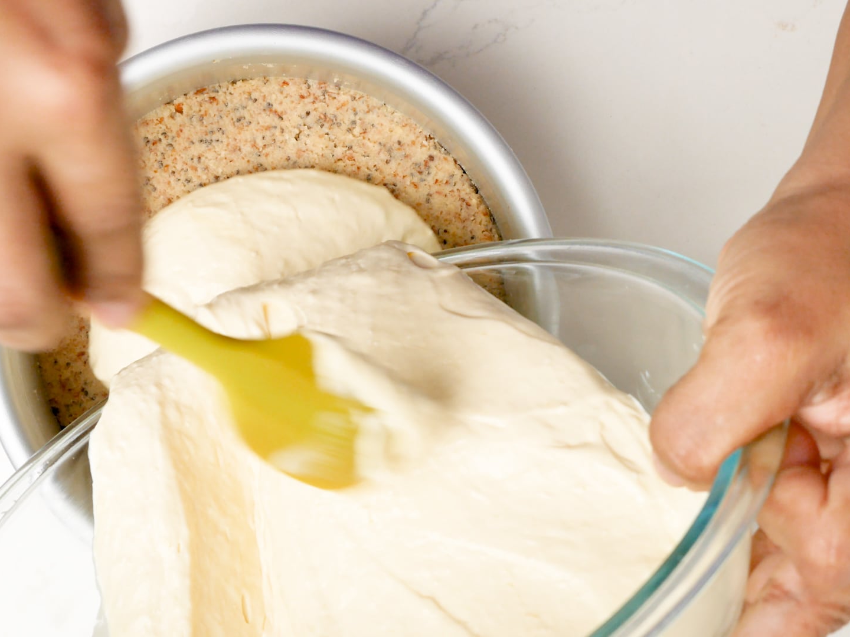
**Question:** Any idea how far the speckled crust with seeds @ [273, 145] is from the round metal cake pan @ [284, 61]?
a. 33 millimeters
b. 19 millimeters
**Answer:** a

